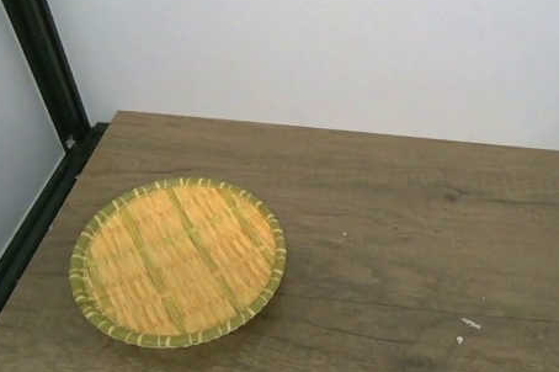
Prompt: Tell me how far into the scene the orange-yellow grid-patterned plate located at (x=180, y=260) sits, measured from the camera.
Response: Roughly 41.8 cm.

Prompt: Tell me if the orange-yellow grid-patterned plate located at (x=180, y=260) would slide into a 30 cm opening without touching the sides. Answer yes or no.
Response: Yes

